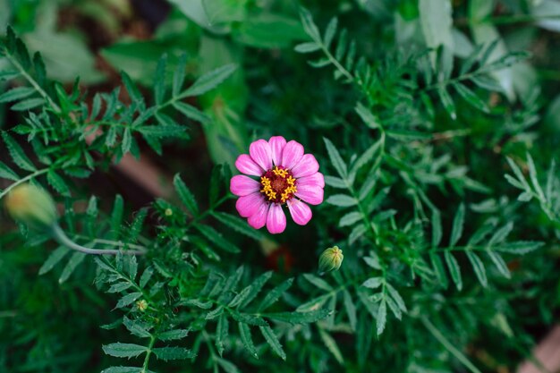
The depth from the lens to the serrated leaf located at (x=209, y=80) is 17.8 inches.
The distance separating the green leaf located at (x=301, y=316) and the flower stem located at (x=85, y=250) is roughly 4.2 inches.
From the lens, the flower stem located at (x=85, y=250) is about 14.7 inches away.
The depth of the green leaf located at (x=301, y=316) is 15.9 inches.
